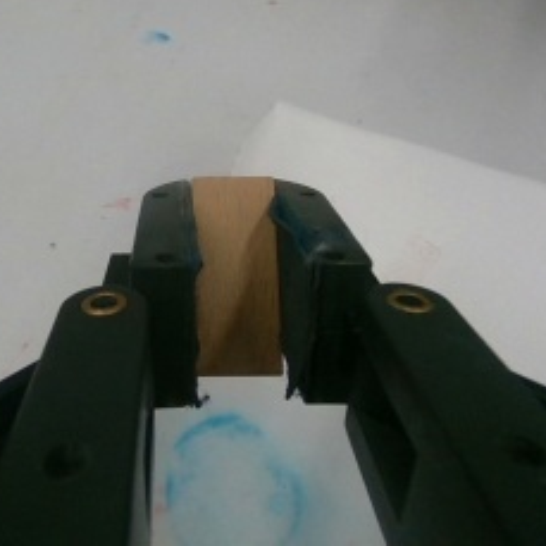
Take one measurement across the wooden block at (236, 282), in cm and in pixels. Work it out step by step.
Real size ≈ 3.8 cm
Endpoints: (233, 176), (240, 372)
Size in pixels = √((240 − 233)² + (372 − 176)²) = 196 px
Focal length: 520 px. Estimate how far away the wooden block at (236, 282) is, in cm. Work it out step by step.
Depth = focal length × real size ÷ size in pixels = 520 × 3.8 ÷ 196 = 10.1 cm
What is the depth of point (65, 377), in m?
0.063
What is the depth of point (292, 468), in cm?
17.6
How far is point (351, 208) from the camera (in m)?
0.211
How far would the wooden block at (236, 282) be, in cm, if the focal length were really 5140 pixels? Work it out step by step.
Depth = focal length × real size ÷ size in pixels = 5140 × 3.8 ÷ 196 = 99.7 cm
